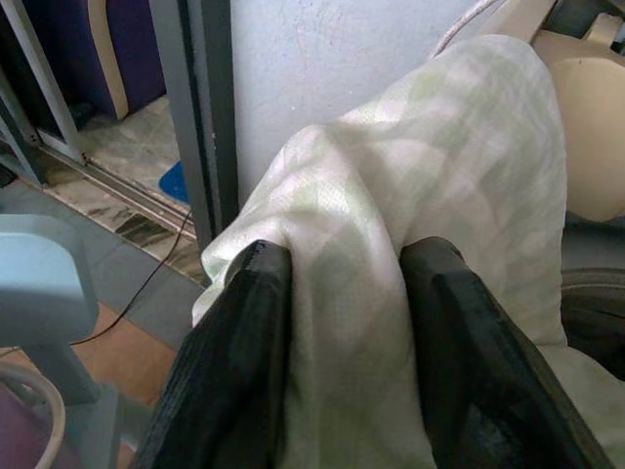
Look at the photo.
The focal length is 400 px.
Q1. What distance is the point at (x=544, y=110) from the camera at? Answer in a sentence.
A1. I'd say 16.0 centimetres.

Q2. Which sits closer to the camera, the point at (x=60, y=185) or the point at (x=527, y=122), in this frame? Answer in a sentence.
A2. That would be the point at (x=527, y=122).

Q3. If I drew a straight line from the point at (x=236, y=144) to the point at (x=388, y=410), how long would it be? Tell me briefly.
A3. Estimated: 62.7 centimetres.

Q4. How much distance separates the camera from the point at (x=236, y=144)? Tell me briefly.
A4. Close to 66.1 centimetres.

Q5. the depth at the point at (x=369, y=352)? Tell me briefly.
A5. 7.7 centimetres, roughly.

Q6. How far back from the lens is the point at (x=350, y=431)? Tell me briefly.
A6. 7.6 centimetres.

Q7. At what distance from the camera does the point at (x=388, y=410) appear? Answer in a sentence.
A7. The point at (x=388, y=410) sits about 7.8 centimetres away.

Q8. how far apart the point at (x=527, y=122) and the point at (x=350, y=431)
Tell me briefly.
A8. Roughly 13.0 centimetres in a straight line.

